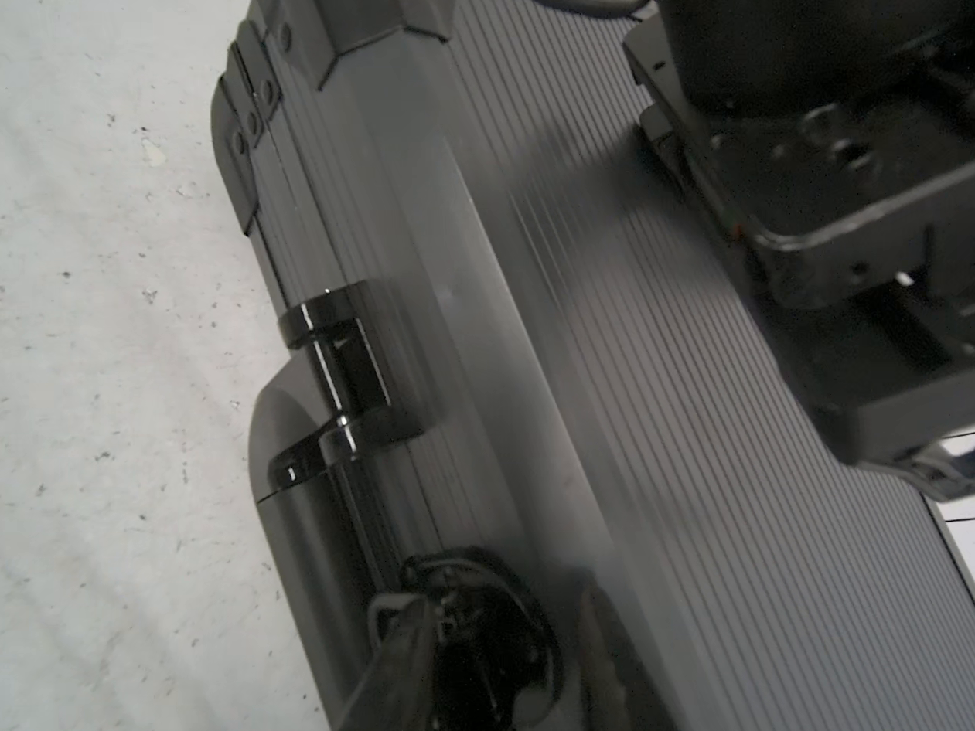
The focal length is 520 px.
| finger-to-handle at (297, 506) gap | 6.7 centimeters |
